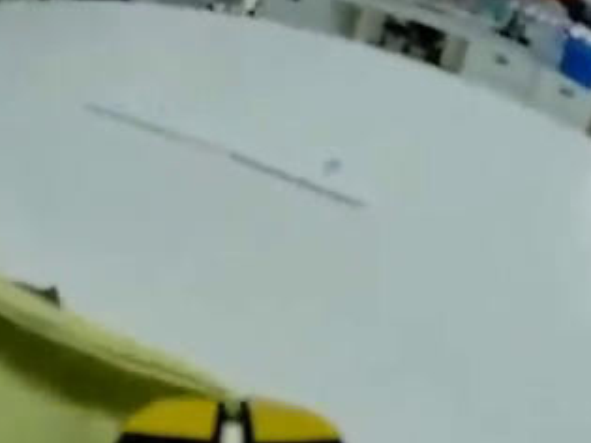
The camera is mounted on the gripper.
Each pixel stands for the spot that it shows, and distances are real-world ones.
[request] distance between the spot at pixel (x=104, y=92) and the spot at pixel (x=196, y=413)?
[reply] 16.4 inches
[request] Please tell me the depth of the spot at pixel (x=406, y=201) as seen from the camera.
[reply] 12.5 inches
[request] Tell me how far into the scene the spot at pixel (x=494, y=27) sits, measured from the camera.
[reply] 177.3 inches
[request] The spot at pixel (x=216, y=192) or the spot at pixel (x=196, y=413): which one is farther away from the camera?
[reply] the spot at pixel (x=216, y=192)
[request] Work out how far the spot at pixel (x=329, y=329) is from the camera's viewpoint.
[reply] 8.0 inches
